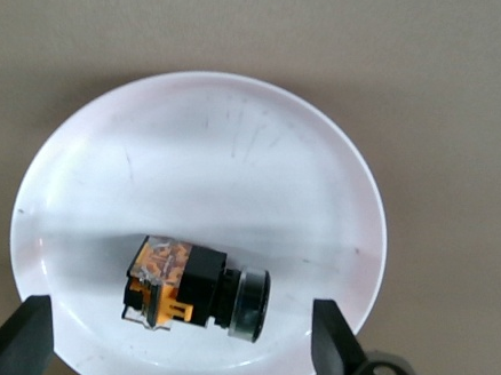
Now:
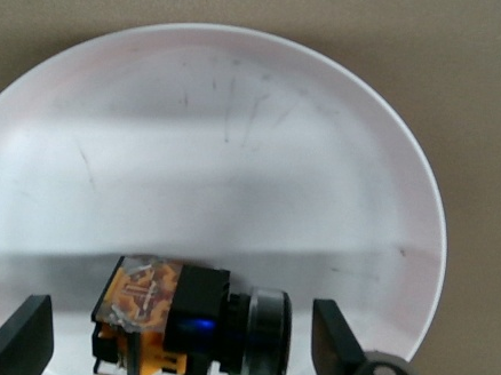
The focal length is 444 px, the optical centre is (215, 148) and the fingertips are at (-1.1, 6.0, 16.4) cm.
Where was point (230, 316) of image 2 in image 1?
[226, 282]
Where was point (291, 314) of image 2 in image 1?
[269, 287]
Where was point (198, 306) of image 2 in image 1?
[203, 274]
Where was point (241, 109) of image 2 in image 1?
[246, 134]
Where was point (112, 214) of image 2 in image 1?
[143, 203]
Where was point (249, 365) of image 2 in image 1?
[236, 320]
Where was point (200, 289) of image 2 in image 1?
[205, 263]
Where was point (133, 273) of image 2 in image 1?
[155, 248]
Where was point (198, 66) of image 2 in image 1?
[217, 101]
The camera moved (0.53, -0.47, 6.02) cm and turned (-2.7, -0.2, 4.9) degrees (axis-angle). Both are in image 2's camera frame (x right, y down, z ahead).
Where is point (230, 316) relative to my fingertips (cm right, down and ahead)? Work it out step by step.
In image 1: (226, 282)
Lens distortion: small
Corrected for the turn = (226, 282) rotated by (2.7, 0.2, -4.9) degrees = (238, 258)
Shift in y = 258 - 316 = -58 px
Pixels from centre = 258 - 148 = 110 px
Depth = (focal length × move down - pixels from centre × move ahead) / shift = (444 × (-0.47) - 110 × 6.02) / (-58) = (-208.68 - 662.2) / (-58) = -870.88 / (-58) = 15.0 cm
Right of the camera = (x - centre x) × depth / focal length = (230 - 215) × 15.0 / 444 = 0.5 cm
Down from the camera = (y - centre y) × depth / focal length = (316 - 148) × 15.0 / 444 = 5.7 cm
Offset = (right, down, depth) - fingertips = (0.5, 5.7, 15.0) - (-1.1, 6.0, 16.4) = (1.6, -0.3, -1.4) cm
Would the fingertips close on that exact spot? yes
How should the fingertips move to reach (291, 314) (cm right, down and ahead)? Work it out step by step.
In image 1: (269, 287)
Lens distortion: small
Corrected for the turn = (269, 287) rotated by (2.7, 0.2, -4.9) degrees = (280, 259)
Shift in y = 259 - 314 = -55 px
Pixels from centre = 259 - 148 = 111 px
Depth = (focal length × move down - pixels from centre × move ahead) / shift = (444 × (-0.47) - 111 × 6.02) / (-55) = (-208.68 - 668.22) / (-55) = -876.9 / (-55) = 15.9 cm
Right of the camera = (x - centre x) × depth / focal length = (291 - 215) × 15.9 / 444 = 2.7 cm
Down from the camera = (y - centre y) × depth / focal length = (314 - 148) × 15.9 / 444 = 5.9 cm
Offset = (right, down, depth) - fingertips = (2.7, 5.9, 15.9) - (-1.1, 6.0, 16.4) = (3.8, -0.1, -0.5) cm
Would the fingertips close on that exact spot? maybe
